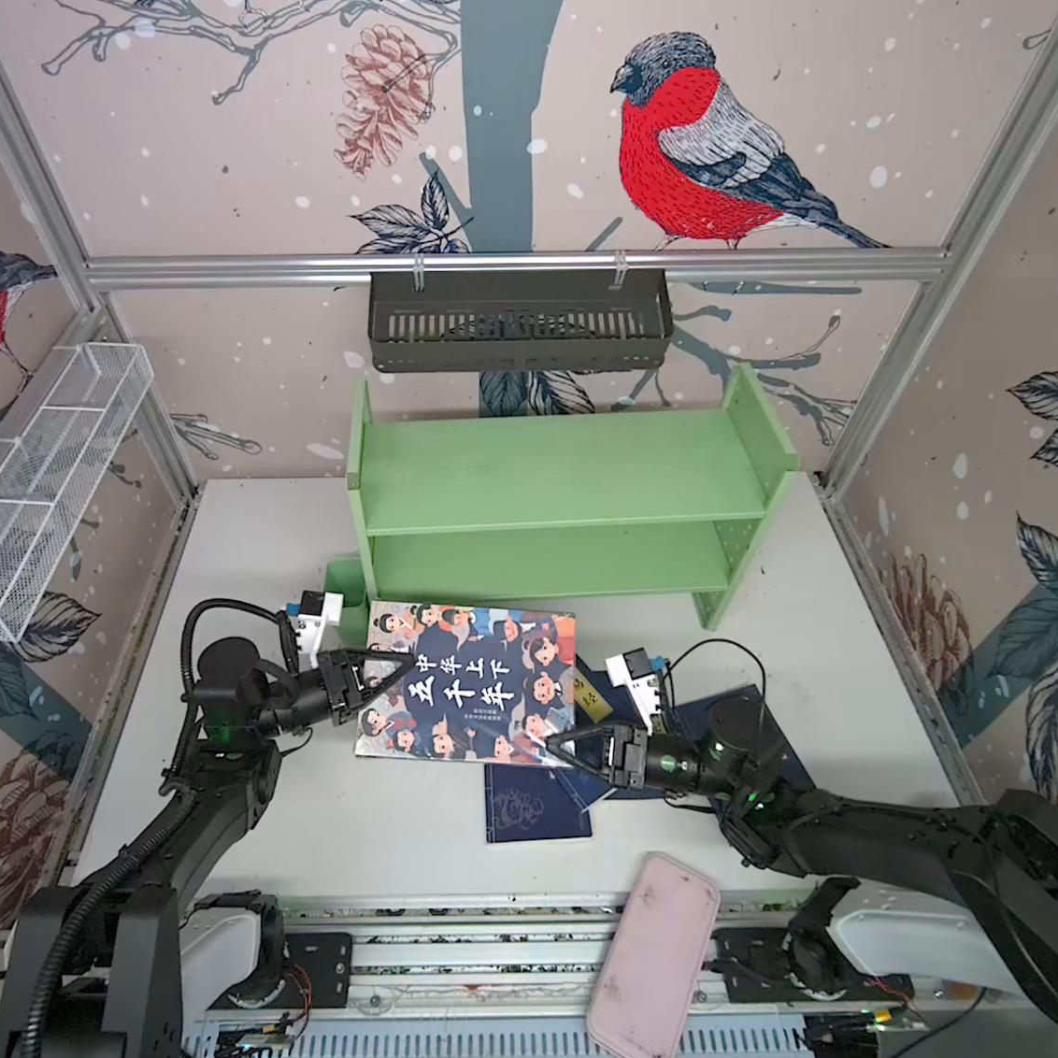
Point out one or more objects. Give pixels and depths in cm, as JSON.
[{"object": "aluminium base rail", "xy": [438, 980], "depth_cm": 74.6}, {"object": "black hanging basket", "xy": [421, 321], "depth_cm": 95.0}, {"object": "pink plastic tray", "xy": [652, 976], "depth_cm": 71.7}, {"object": "green wooden shelf", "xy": [573, 505], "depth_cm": 81.7}]
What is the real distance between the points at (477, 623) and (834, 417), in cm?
79.6
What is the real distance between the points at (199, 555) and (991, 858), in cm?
107.6
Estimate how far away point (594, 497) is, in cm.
117.9
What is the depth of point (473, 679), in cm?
75.2
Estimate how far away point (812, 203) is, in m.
0.906
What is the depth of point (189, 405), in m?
1.138
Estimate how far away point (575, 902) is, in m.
0.811
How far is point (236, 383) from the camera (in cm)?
110.6
